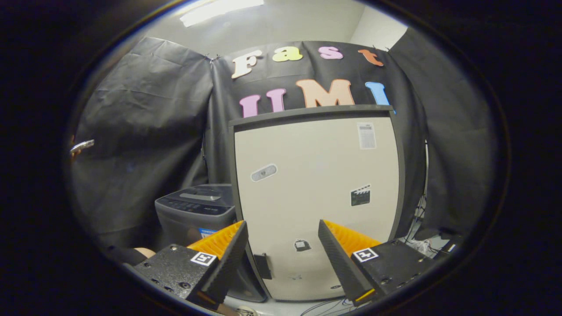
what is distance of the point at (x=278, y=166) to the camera 0.275 m
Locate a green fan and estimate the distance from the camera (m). not in this picture
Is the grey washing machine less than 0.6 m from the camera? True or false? true
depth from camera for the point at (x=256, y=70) 0.806 m
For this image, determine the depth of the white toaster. not in the image
